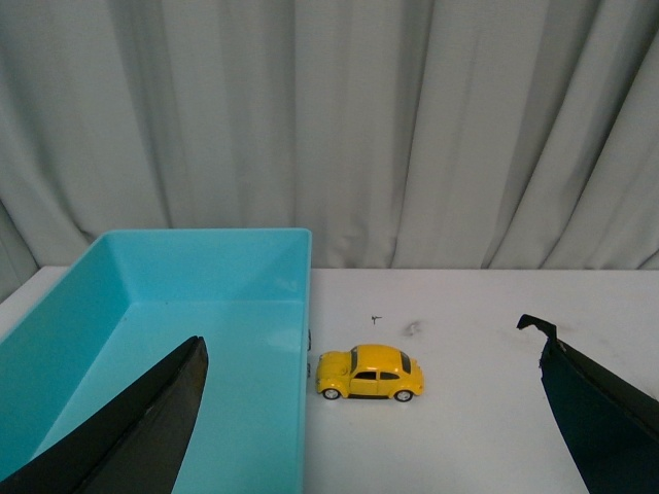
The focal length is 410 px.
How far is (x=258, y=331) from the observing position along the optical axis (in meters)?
0.473

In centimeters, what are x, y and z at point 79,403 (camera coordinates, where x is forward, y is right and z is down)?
(38.6, -23.6, 14.3)

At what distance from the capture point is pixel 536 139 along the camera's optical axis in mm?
482

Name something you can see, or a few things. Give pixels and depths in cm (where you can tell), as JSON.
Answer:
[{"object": "white bench", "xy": [474, 310], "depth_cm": 51.8}, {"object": "car", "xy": [371, 374], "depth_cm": 38.2}, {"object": "bin", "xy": [207, 235]}]

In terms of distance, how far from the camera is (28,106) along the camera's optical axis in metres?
0.444

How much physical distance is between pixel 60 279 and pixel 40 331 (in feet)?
0.181

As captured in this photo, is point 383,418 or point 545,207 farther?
point 545,207

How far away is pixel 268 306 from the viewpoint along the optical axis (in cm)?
51.4

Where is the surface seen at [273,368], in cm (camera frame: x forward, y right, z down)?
(42.5, -5.8, 12.0)

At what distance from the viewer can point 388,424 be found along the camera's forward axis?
37.6cm

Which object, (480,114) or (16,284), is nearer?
(480,114)

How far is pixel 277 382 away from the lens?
410mm

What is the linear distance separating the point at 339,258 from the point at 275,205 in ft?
0.399

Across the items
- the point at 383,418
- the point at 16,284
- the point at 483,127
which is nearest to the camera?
the point at 383,418

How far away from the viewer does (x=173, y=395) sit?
0.267 feet

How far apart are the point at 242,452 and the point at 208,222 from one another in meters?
0.290

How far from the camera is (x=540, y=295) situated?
546mm

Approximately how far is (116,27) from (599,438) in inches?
18.87
